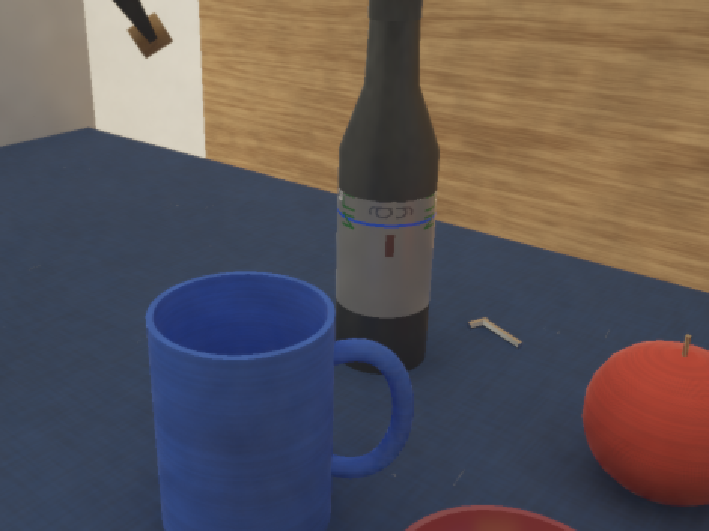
the cylinder at <155, 42> distance to camera: 65.8 cm.
the mug at <255, 415> vs the bottle at <387, 188> nearer camera: The mug.
depth reading for the spot at pixel <706, 376>: 37.1 cm.
how much farther the spot at pixel <571, 503> is than the spot at pixel <277, 530>: 5.7 cm.
farther from lens, the spot at pixel <706, 355> or the spot at pixel <440, 268>: The spot at pixel <440, 268>.
dist the cylinder at <155, 42> to the bottle at <387, 188>: 32.2 cm.
range to the spot at pixel <562, 2>: 85.2 cm.
the spot at pixel <363, 462> depth estimate: 36.9 cm.
